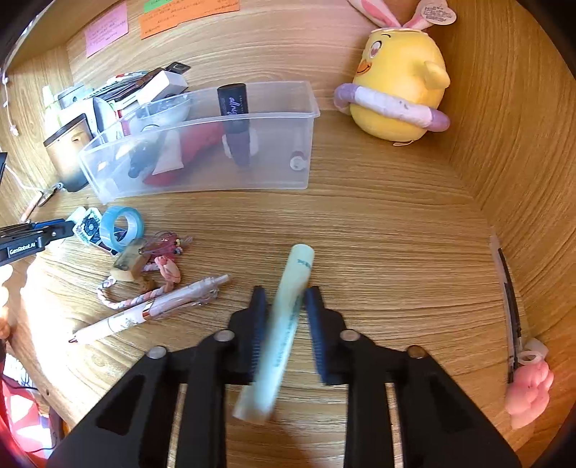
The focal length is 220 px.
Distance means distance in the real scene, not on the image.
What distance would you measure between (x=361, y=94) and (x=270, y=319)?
237 millimetres

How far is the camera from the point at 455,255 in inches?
5.66

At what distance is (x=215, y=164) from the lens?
0.594 ft

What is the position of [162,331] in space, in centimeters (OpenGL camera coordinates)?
(-7.7, -5.8, -11.8)

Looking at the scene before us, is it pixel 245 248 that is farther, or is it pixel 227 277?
pixel 245 248

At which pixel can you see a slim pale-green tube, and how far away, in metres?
(281, 324), 0.106 metres

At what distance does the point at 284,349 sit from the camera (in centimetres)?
9.9

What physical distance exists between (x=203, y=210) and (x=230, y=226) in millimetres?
36

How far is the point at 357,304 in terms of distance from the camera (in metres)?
0.127

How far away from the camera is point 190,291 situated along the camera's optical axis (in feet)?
0.417

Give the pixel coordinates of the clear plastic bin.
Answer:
(202, 180)

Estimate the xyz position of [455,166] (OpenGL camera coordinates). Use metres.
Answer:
(0.233, 0.099, -0.224)

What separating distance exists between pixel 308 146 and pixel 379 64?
0.163m

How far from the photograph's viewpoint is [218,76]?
317 mm

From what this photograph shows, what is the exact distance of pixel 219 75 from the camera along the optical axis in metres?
0.315

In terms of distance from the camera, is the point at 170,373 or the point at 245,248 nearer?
the point at 170,373

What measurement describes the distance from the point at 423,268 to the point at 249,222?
13.9 cm

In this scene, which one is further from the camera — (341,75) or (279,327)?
(341,75)

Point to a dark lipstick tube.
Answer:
(234,122)

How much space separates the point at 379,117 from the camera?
0.699 feet
